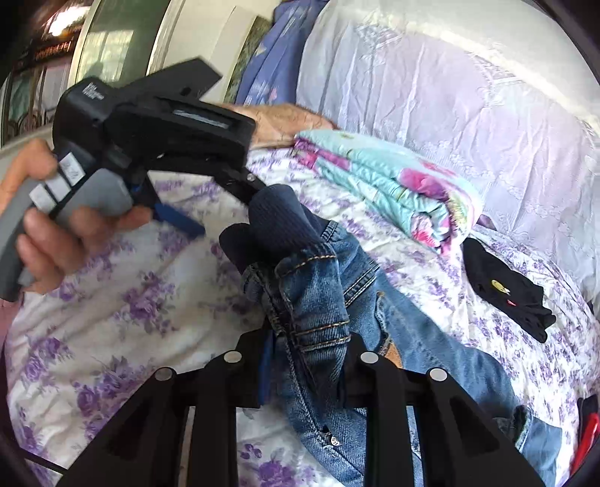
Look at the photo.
camera range to the pale lilac cover at [450, 93] (cm): 49.4
pixel [456, 310] depth from viewpoint (cm): 25.6
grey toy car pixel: Not visible.
